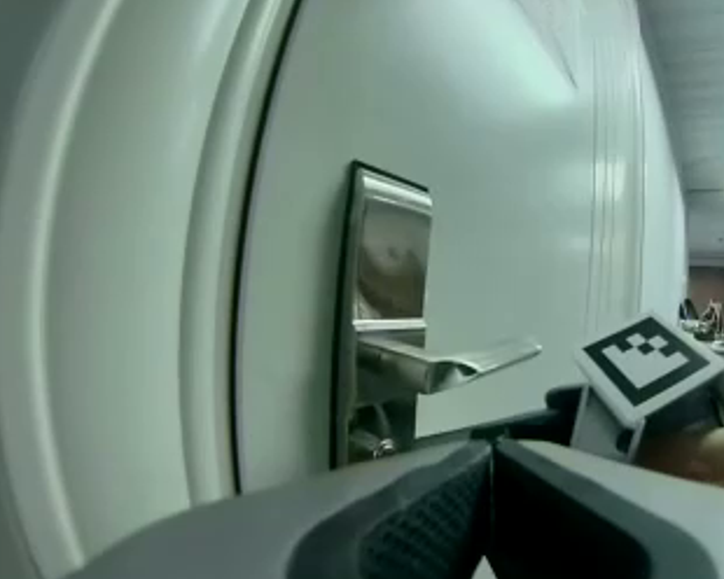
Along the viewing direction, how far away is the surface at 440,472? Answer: I'd estimate 8.6 cm.
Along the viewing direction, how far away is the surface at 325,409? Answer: I'd estimate 22.9 cm.
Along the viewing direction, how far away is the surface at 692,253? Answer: I'd estimate 287.2 cm.
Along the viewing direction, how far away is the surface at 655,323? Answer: I'd estimate 15.1 cm.
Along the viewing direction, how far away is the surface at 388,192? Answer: I'd estimate 23.8 cm.
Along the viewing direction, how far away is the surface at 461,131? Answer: I'd estimate 29.1 cm.
